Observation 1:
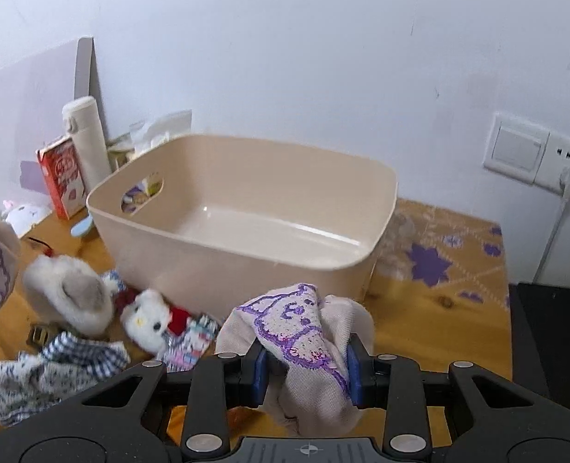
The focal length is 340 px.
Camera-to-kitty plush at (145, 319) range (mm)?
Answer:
274 millimeters
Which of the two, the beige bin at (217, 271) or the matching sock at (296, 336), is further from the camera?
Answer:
the beige bin
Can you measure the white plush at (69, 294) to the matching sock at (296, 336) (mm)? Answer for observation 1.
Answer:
247 millimeters
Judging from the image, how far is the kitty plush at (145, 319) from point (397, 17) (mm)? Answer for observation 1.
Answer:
463 millimeters
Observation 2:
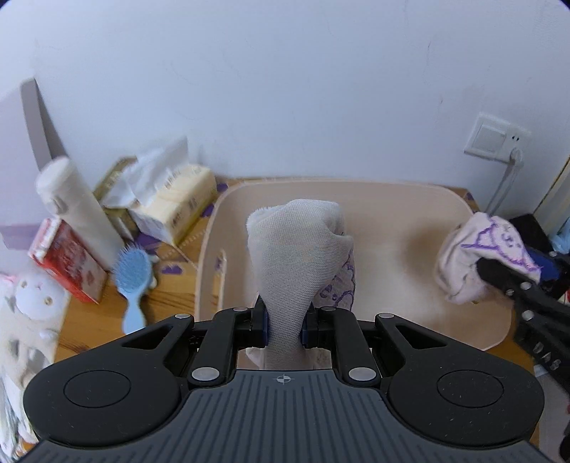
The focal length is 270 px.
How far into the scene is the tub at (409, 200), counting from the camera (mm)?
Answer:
306 millimeters
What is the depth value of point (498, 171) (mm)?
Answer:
446 millimeters
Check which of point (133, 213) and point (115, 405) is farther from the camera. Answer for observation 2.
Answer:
point (133, 213)
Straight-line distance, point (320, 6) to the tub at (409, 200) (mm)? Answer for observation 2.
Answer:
286 millimeters
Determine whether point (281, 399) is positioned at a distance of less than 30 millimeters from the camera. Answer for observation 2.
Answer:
no
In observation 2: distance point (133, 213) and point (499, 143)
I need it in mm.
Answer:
657 millimeters
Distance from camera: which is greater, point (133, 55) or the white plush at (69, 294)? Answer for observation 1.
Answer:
point (133, 55)
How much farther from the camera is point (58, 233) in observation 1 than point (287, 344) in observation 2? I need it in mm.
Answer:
351 millimeters
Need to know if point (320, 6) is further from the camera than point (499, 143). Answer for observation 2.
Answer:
no
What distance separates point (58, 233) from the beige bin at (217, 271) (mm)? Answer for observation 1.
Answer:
373 millimeters
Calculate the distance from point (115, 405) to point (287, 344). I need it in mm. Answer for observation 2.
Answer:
72 millimeters
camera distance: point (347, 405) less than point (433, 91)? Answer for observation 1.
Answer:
yes
